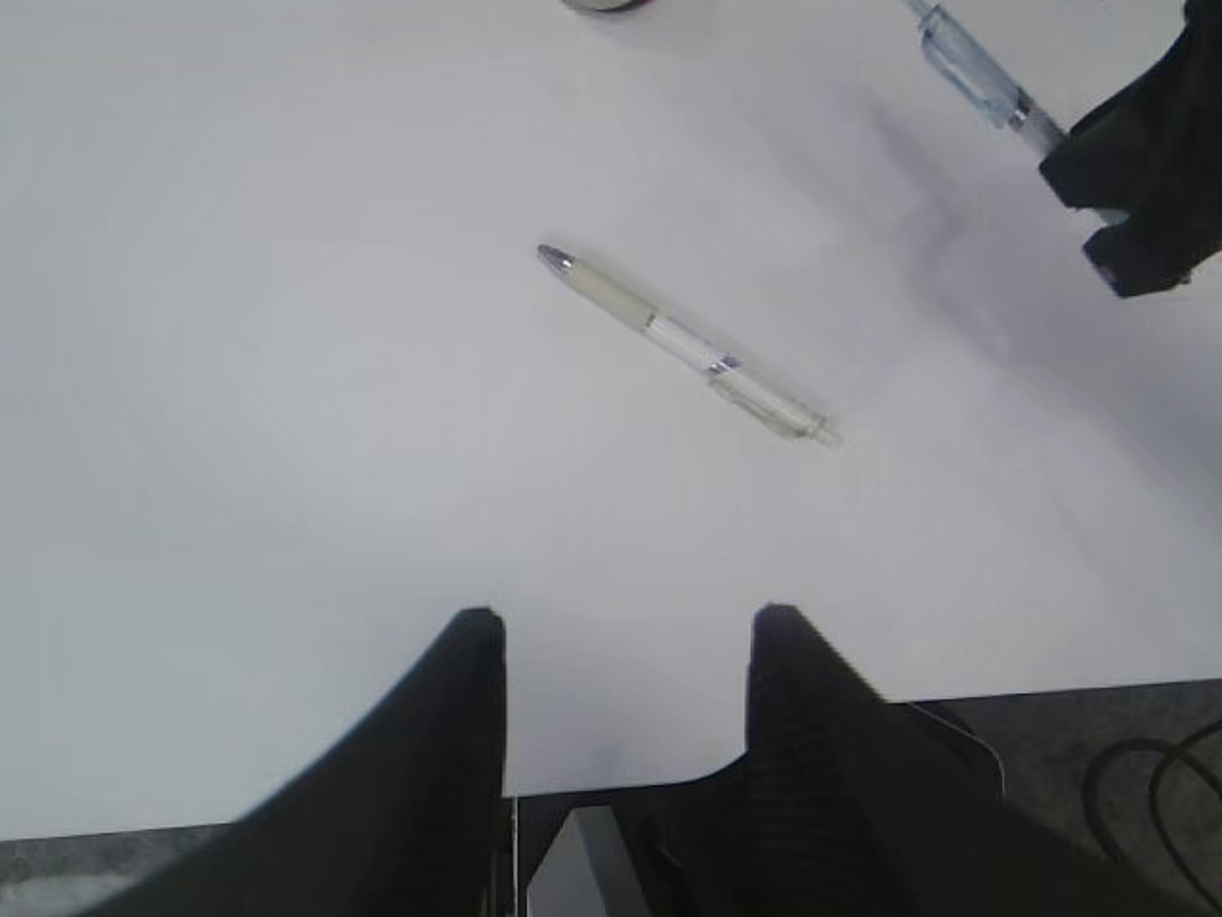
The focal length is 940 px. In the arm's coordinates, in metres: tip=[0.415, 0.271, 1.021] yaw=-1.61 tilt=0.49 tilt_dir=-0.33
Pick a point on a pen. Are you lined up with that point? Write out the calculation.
Pen: pixel (732, 381)
Where the gripper would land: (521, 572)
Offset right in the picture ≈ 0.084 m
Offset up in the picture ≈ 0.078 m
Picture right, in the arm's axes = (cos(yaw), sin(yaw)) = (cos(-1.61), sin(-1.61)) = (-0.039, -0.999)
Picture up, in the arm's axes = (-sin(yaw), cos(yaw)) = (0.999, -0.039)
Move = offset right × picture right + offset up × picture up = 0.084 × (-0.039, -0.999) + 0.078 × (0.999, -0.039) = (0.075, -0.087) m
Target = tip + move = (0.415, 0.271) + (0.075, -0.087) = (0.490, 0.184) m
Length of the move = √(0.075² + (-0.087)²) = 0.115 m
Lined up (within 0.02 m)? 0.115 ≥ 0.02, so no
